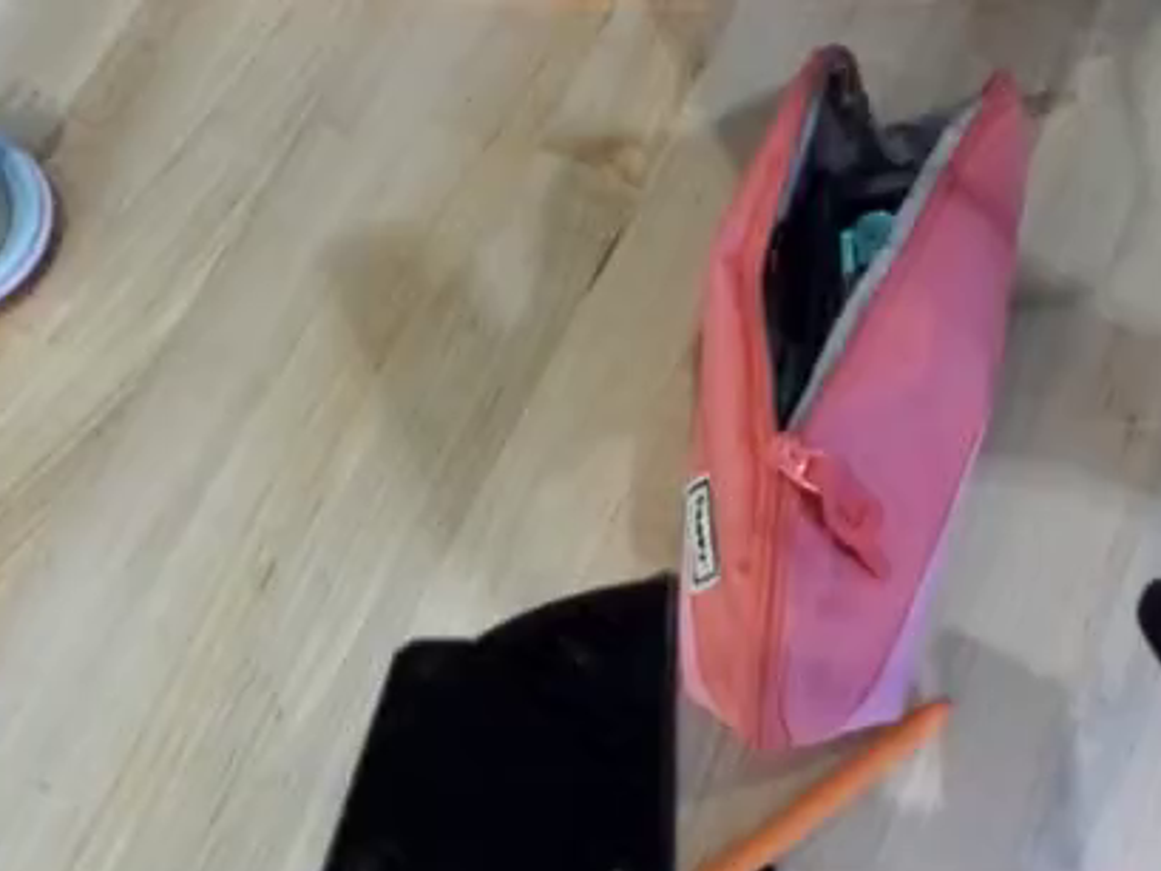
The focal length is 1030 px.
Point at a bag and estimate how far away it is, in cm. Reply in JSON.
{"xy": [861, 279], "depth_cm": 32.4}
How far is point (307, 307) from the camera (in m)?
0.401
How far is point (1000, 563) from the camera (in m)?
0.378
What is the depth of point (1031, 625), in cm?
37.2
